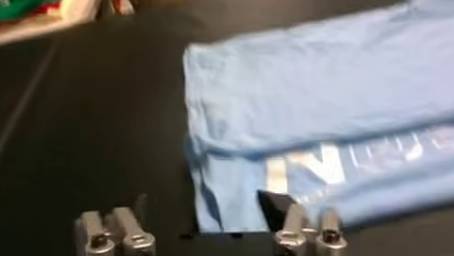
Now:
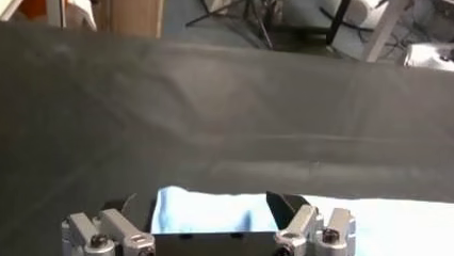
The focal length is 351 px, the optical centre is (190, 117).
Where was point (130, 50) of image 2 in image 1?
[164, 11]
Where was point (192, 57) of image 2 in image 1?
[201, 3]
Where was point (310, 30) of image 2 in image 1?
out of view
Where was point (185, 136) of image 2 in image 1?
[201, 35]
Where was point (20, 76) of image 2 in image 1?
[108, 38]
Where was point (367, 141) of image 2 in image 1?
[313, 9]
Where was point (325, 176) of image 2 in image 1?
[283, 29]
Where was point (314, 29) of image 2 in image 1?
out of view
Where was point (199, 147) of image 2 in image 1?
[209, 37]
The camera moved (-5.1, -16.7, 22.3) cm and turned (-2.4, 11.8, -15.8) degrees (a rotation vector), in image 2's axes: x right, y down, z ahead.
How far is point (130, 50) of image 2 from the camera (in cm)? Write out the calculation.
Match in image 1: (164, 11)
Lens distortion: small
Corrected for the turn = (164, 11) rotated by (2.4, -11.8, 15.8) degrees = (123, -22)
Disparity in y = -22 − 50 = -72 px
Pixels from centre = -22 − 117 = -139 px
Depth = (focal length × move down − pixels from centre × move ahead) / disparity = (351 × (-16.7) − (-139) × 22.3) / (-72) = (-5861.7 − (-3099.7)) / (-72) = -2762 / (-72) = 38.4 cm
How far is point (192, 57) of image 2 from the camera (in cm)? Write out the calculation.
Match in image 1: (201, 3)
Lens distortion: small
Corrected for the turn = (201, 3) rotated by (2.4, -11.8, 15.8) degrees = (162, -17)
Disparity in y = -17 − 57 = -74 px
Pixels from centre = -17 − 117 = -134 px
Depth = (focal length × move down − pixels from centre × move ahead) / disparity = (351 × (-16.7) − (-134) × 22.3) / (-74) = (-5861.7 − (-2988.2)) / (-74) = -2873.5 / (-74) = 38.8 cm
